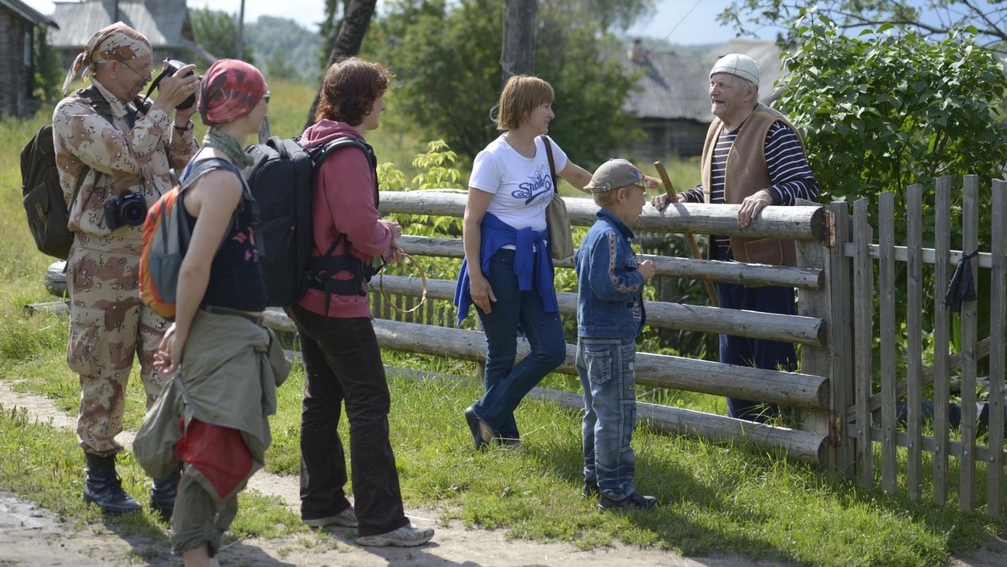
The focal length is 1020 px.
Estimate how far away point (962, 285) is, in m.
4.488
